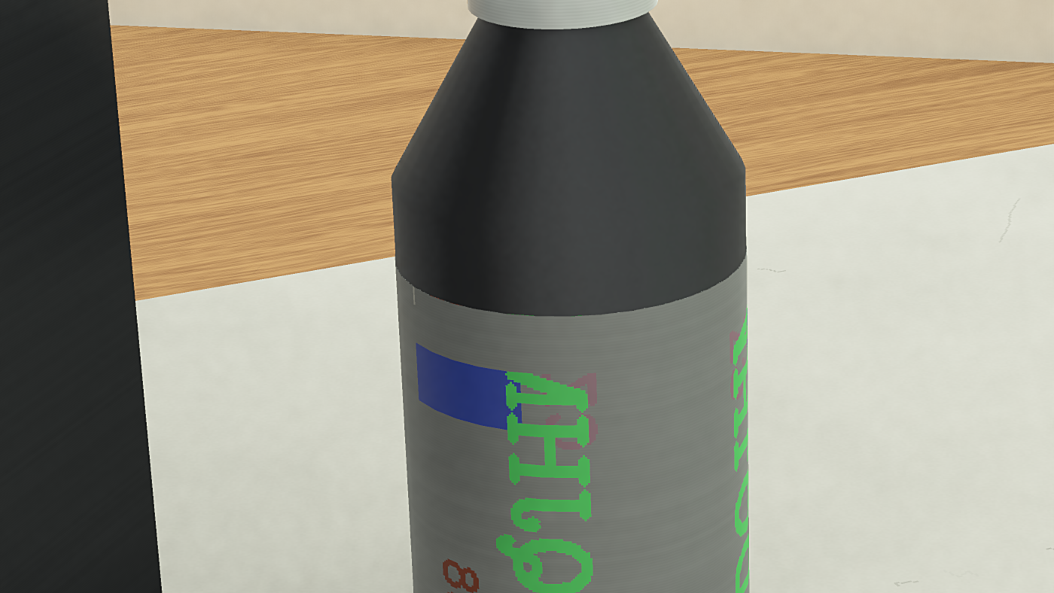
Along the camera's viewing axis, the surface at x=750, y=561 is 538 millimetres out.
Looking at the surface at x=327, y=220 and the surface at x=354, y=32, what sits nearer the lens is the surface at x=327, y=220.
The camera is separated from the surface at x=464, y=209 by 441 millimetres.
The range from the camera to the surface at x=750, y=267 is 680 millimetres.
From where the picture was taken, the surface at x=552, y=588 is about 458 millimetres away.
